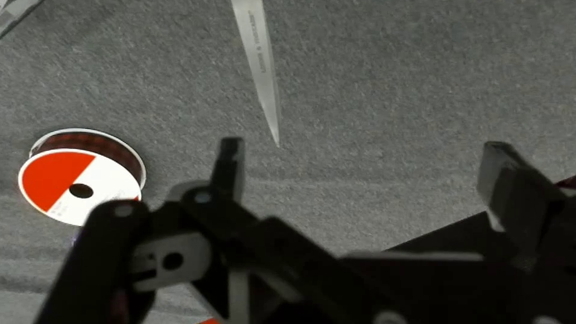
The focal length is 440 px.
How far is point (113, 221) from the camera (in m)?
0.102
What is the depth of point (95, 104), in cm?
35.1
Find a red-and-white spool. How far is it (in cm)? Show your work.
Pixel: (81, 171)
Edge pixels: (25, 196), (132, 149)
Size in the image = √((132 − 25)² + (196 − 149)²) = 117 px
Actual size ≈ 9.9 cm
Depth = focal length × actual size ÷ size in the image = 440 × 9.9 ÷ 117 = 37.2 cm
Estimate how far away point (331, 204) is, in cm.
44.3
